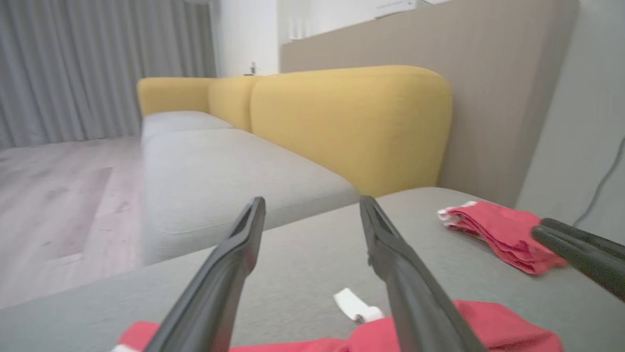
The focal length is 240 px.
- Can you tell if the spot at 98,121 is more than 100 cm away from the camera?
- Yes.
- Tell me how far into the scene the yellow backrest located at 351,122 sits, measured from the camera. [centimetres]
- Roughly 76.9 cm.
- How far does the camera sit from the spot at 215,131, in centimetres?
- Roughly 132.8 cm.
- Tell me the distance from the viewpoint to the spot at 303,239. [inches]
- Roughly 15.0 in.
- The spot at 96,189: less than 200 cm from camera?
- Yes.
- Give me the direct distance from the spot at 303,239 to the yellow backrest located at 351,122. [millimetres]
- Roughly 505 mm.
